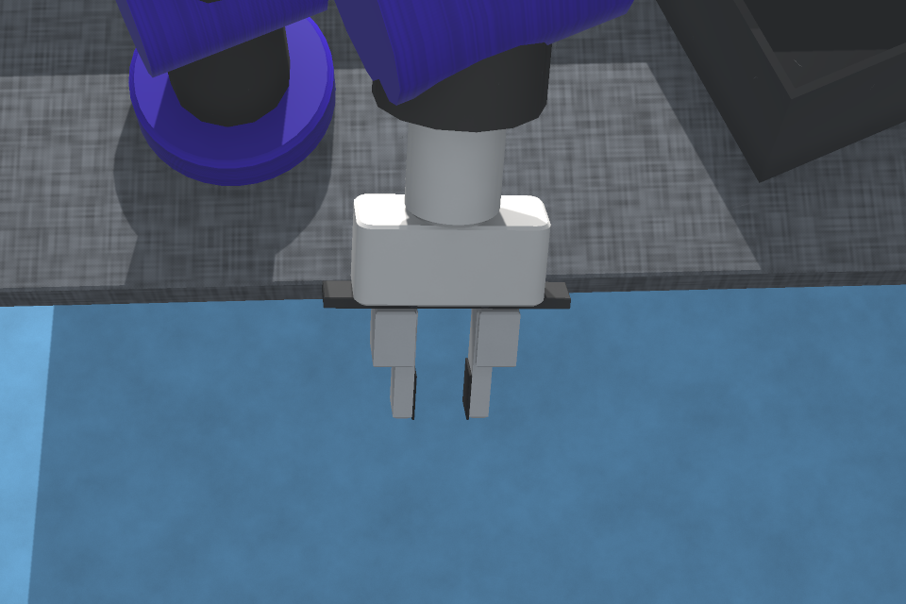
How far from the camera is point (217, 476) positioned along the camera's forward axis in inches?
73.32

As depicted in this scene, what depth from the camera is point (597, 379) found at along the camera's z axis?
1.903m

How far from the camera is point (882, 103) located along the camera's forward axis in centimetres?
121.6

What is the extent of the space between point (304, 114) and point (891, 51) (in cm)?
37.4

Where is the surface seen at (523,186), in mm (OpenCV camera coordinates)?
(47, -77, 1247)

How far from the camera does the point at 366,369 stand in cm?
190.4

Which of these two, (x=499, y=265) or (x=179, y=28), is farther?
(x=179, y=28)

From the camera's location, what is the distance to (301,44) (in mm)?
1244

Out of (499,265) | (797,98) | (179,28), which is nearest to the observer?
(499,265)

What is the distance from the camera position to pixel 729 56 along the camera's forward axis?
1.208m

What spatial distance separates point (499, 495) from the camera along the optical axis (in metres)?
1.858

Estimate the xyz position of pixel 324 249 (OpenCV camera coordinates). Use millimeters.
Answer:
(-84, -34, 1229)

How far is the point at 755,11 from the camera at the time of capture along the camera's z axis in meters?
1.293

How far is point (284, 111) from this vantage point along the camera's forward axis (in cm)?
122.6

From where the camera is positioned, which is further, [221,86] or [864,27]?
[864,27]

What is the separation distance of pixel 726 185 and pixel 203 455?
2.590 ft

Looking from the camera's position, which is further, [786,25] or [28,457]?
[28,457]

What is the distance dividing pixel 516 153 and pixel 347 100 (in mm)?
120

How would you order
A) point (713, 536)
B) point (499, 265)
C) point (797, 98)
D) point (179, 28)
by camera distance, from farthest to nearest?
point (713, 536) > point (797, 98) > point (179, 28) > point (499, 265)

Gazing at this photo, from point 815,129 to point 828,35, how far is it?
0.367ft

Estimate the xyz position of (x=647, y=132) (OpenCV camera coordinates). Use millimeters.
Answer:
(131, -114, 1262)

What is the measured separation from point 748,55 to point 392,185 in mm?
248

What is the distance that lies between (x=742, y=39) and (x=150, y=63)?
0.367 metres
